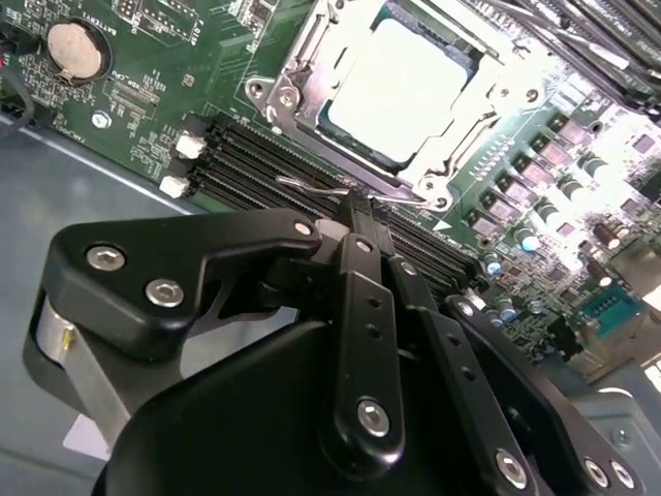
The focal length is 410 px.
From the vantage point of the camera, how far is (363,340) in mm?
78

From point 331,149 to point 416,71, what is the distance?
46 millimetres

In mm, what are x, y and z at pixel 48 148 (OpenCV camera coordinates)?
(-120, -42, 174)

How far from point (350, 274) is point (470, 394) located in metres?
0.037

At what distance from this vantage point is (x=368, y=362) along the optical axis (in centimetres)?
7.3

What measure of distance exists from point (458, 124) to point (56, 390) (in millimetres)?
154

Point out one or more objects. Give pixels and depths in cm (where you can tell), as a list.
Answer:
- cpu (404, 89): 15.4 cm
- green motherboard (134, 102): 17.0 cm
- metal-framed socket (300, 98): 16.1 cm
- thin wire lever (321, 189)

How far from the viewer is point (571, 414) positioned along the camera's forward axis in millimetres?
90

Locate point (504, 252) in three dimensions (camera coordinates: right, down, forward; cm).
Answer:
(8.6, 0.3, 20.1)

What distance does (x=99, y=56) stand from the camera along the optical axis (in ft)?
0.510

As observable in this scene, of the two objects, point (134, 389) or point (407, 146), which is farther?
point (407, 146)

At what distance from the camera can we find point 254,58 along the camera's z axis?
0.520 ft

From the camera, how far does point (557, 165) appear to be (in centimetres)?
17.3

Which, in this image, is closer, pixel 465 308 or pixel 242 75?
pixel 465 308

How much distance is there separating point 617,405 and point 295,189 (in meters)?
0.173

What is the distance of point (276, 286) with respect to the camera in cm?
10.7

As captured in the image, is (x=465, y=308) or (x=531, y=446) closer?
(x=531, y=446)

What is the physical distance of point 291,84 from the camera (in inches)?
6.21
